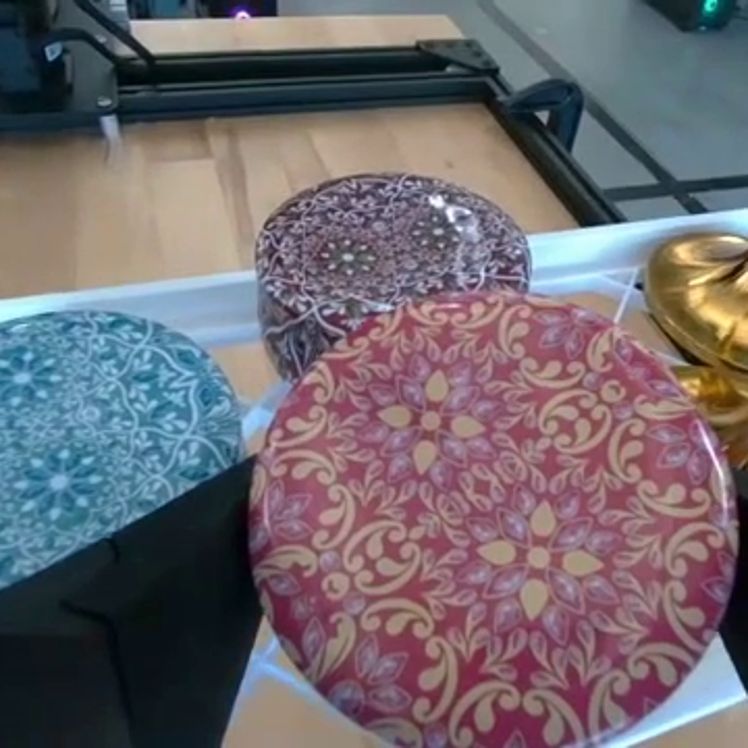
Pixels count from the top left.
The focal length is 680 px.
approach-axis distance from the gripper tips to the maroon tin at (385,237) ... 2.1 in
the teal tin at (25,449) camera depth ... 4.1 in
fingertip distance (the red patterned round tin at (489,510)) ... 1.1 in
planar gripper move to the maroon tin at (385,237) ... 0.8 in left, 1.2 in up
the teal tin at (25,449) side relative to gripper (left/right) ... left
